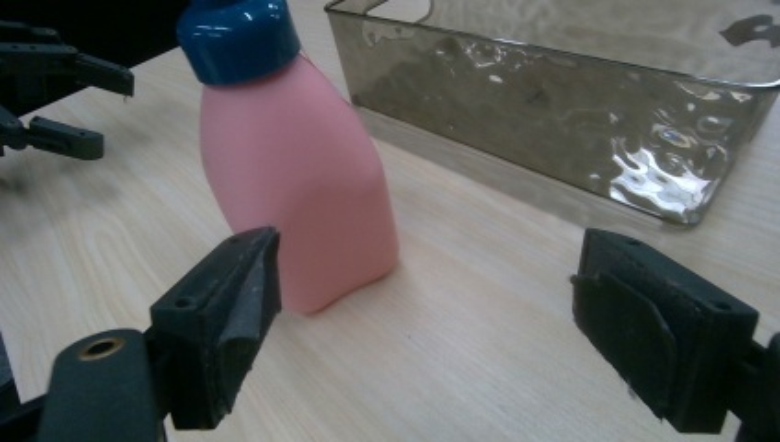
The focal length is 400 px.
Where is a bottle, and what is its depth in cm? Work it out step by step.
Location: (287, 151)
Endpoints: (207, 181), (350, 105)
Apparent span = √((350 − 207)² + (181 − 105)²) = 162 px
Actual span ≈ 6.1 cm
Distance from the camera = focal length × actual span ÷ apparent span = 400 × 6.1 ÷ 162 = 15.1 cm
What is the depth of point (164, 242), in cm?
25.6
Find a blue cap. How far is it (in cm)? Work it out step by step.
Location: (236, 35)
Endpoints: (179, 42), (298, 42)
Apparent span = 298 − 179 = 119 px
Actual span ≈ 3.7 cm
Distance from the camera = focal length × actual span ÷ apparent span = 400 × 3.7 ÷ 119 = 12.4 cm
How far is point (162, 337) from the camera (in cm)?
6.4
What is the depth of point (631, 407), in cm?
14.8
